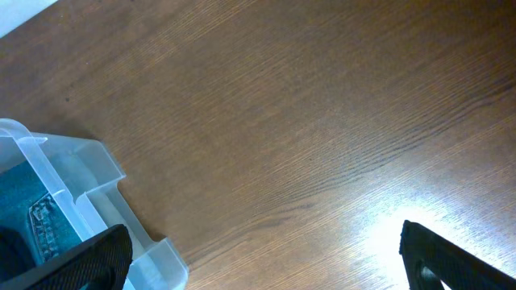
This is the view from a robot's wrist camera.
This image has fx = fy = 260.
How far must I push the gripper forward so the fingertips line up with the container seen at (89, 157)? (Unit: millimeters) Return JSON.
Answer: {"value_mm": 231}
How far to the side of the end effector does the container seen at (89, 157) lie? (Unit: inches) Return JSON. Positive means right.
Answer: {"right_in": -8.7}
